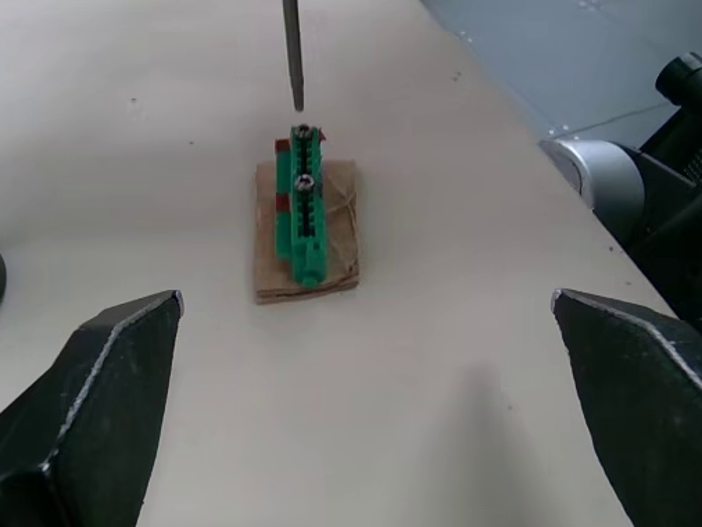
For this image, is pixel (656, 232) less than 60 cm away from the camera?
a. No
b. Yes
b
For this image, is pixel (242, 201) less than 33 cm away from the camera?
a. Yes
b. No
a
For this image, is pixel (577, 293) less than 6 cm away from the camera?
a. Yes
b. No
b
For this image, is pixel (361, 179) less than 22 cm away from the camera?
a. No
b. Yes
b
